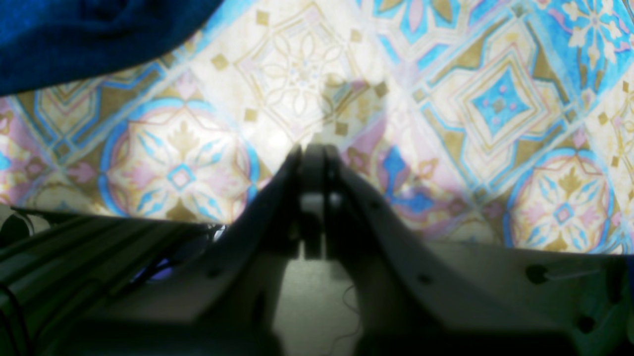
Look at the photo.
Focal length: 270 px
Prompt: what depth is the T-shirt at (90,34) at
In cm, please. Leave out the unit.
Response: 14.0

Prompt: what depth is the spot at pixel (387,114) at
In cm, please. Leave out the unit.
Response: 16.3

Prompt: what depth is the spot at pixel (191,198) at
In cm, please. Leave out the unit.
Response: 15.9

